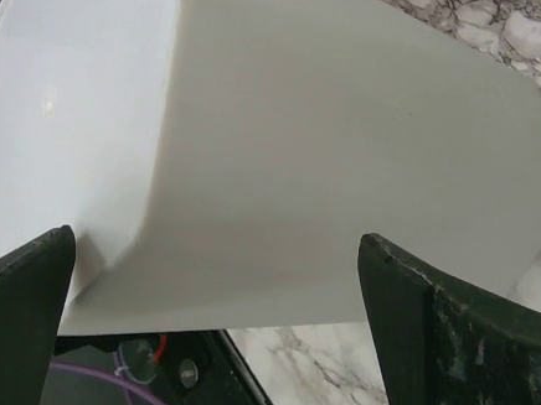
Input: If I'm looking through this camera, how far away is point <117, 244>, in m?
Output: Approx. 0.124m.
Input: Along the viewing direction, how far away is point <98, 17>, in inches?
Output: Approx. 5.4in.
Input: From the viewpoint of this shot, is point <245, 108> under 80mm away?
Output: No.
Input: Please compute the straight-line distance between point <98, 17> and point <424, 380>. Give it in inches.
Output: Approx. 5.0in.
